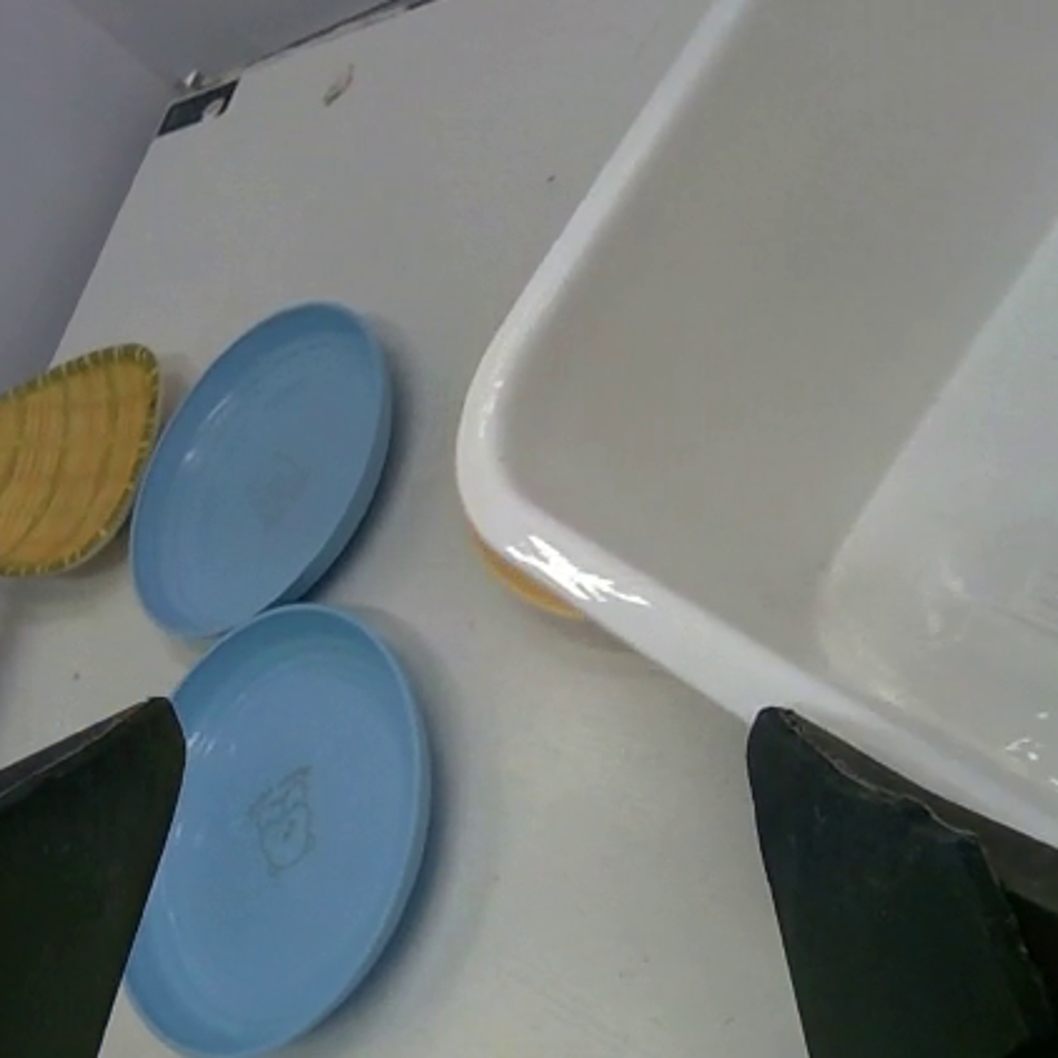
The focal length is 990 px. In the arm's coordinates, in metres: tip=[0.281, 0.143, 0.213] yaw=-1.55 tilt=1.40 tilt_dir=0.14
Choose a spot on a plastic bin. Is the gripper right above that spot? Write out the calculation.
Plastic bin: pixel (831, 302)
Spot straight below the gripper: (868, 919)
Offset right in the image ~ 0.044 m (as if seen from straight overhead; perspective puts the point's pixel left of the landing spot)
Offset up in the image ~ 0.144 m
Image right, in the arm's axes = (cos(yaw), sin(yaw)) = (cos(-1.55), sin(-1.55)) = (0.021, -1.000)
Image up, in the arm's axes = (-sin(yaw), cos(yaw)) = (1.000, 0.021)
Move = offset right * image right + offset up * image up = 0.044 * (0.021, -1.000) + 0.144 * (1.000, 0.021) = (0.145, -0.041) m
Target = tip + move = (0.281, 0.143) + (0.145, -0.041) = (0.426, 0.102) m
Length of the move = sqrt(0.145**2 + (-0.041)**2) = 0.151 m
Lined up (within 0.02 m)? 0.151 >= 0.02, so no
